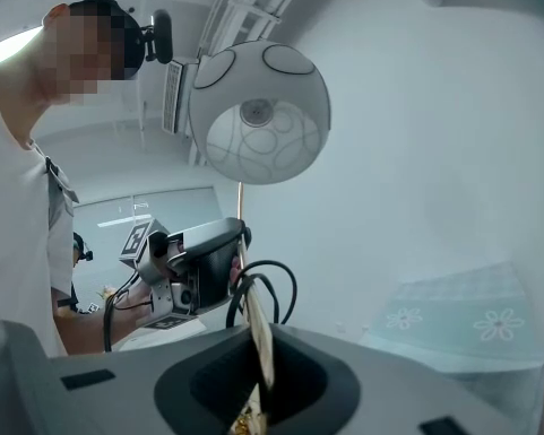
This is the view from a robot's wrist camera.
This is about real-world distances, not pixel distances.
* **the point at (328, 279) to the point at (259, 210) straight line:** 1.14 m.
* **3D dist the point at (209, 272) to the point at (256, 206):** 1.94 m.
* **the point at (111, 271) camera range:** 1.58 m.
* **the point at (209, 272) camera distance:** 0.20 m.
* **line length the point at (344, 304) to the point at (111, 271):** 2.64 m.
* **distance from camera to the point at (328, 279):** 1.31 m.
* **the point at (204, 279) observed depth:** 0.20 m.
